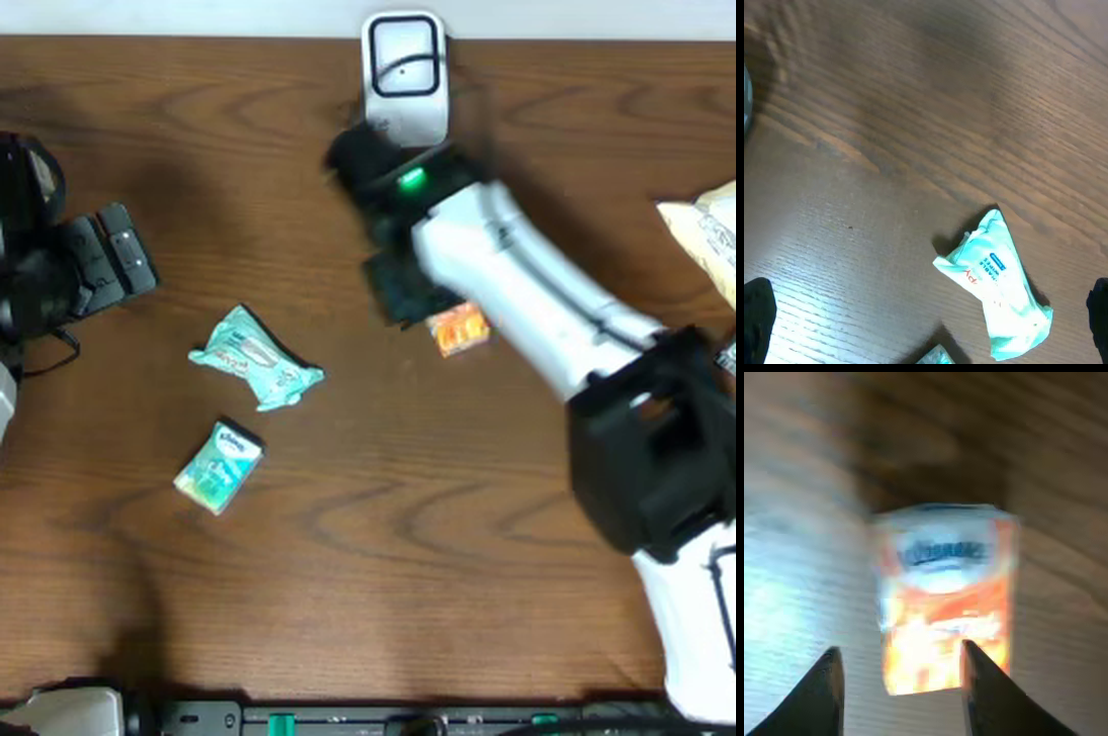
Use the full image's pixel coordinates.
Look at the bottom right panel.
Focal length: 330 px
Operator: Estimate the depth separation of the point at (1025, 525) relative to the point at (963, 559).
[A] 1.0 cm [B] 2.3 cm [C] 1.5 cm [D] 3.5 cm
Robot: [D]
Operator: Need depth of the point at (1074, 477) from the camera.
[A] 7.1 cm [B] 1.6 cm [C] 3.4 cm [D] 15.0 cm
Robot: [D]
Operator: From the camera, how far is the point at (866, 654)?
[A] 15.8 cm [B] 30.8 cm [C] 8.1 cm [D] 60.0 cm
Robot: [A]
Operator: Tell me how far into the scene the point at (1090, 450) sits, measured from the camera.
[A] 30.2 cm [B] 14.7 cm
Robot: [B]
